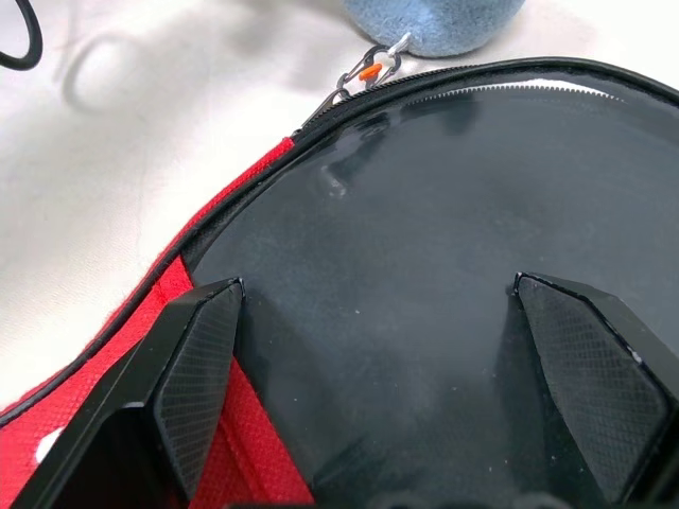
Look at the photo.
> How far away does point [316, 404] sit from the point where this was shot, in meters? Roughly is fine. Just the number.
0.09
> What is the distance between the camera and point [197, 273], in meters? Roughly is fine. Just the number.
0.11
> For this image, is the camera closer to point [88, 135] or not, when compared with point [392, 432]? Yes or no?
No.
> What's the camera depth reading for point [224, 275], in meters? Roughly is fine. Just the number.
0.11
